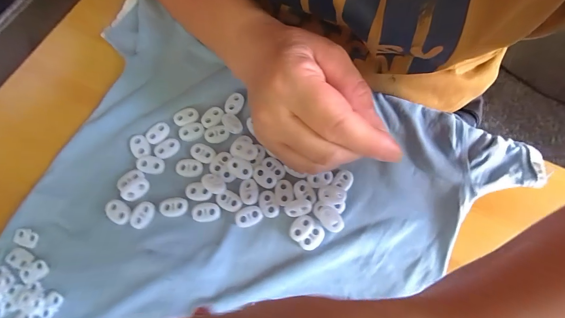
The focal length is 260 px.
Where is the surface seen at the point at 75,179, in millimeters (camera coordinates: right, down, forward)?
(-180, 18, 224)

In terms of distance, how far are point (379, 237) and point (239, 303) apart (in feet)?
0.40

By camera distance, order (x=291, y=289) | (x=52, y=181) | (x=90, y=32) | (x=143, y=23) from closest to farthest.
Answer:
(x=291, y=289) → (x=52, y=181) → (x=143, y=23) → (x=90, y=32)

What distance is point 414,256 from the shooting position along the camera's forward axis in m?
0.21

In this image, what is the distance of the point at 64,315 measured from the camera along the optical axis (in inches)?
7.64

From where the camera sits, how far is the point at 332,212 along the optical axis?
0.21 metres

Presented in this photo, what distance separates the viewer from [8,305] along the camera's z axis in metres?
0.19

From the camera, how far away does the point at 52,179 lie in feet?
0.72

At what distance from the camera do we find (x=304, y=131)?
0.480 ft

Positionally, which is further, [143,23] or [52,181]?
[143,23]

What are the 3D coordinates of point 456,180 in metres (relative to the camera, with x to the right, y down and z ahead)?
(0.149, 0.019, 0.225)

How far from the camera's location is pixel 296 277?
0.20 metres

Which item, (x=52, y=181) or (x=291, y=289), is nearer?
(x=291, y=289)

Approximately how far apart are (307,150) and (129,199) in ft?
0.52

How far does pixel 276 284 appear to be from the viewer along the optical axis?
0.20 meters

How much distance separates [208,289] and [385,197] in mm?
162

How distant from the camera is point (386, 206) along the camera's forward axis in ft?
0.72

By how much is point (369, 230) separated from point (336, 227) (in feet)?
0.10

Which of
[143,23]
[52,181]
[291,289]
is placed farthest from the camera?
[143,23]

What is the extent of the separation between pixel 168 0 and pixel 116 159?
0.16m

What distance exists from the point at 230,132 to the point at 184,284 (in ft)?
0.42

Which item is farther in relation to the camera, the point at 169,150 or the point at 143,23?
the point at 143,23

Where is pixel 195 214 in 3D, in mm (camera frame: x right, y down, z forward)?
(-71, 45, 213)
